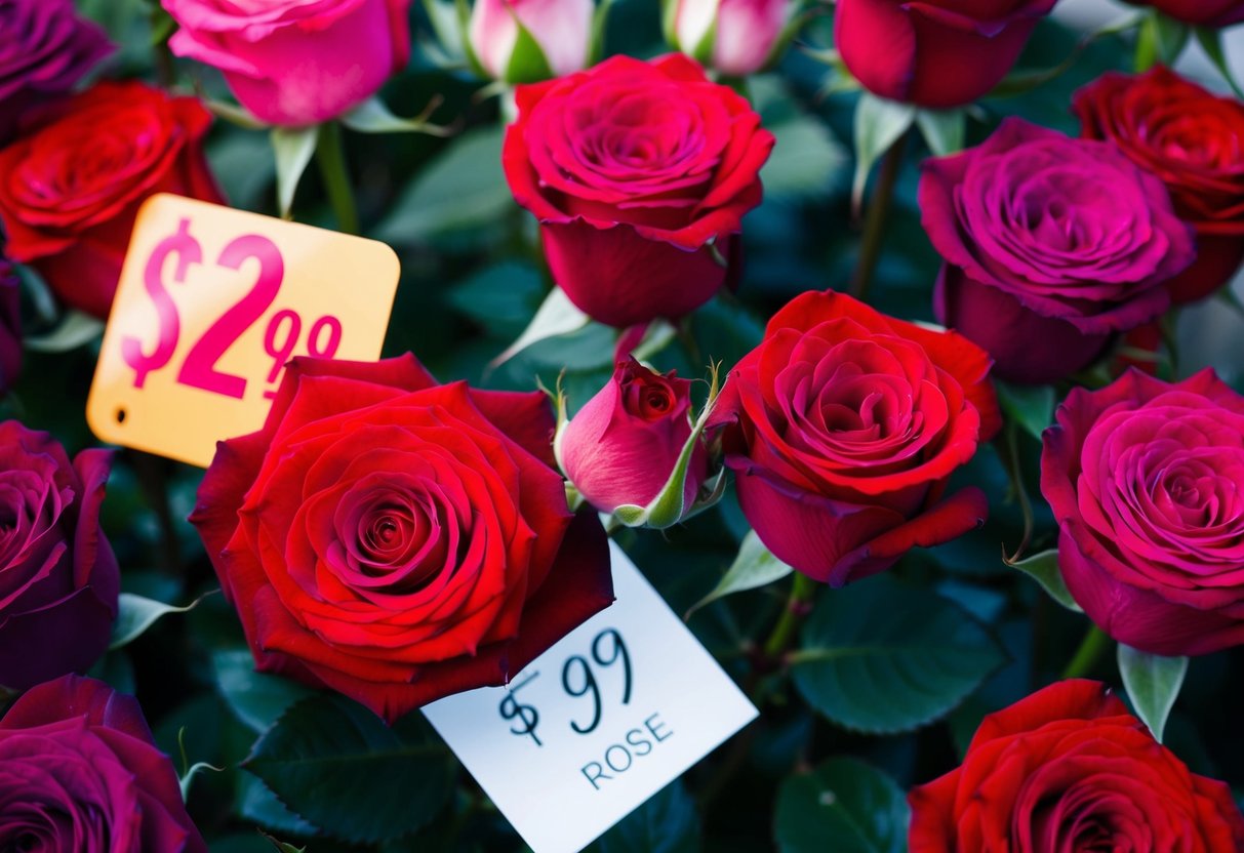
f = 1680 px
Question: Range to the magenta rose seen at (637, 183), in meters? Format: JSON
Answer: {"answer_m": 0.396}

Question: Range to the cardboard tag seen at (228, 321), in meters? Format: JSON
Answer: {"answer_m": 0.428}

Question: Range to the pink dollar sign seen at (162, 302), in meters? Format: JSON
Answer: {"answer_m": 0.434}

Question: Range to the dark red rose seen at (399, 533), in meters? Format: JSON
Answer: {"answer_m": 0.355}

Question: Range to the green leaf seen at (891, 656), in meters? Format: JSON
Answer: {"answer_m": 0.437}

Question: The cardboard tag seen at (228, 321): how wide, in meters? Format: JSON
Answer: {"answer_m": 0.061}

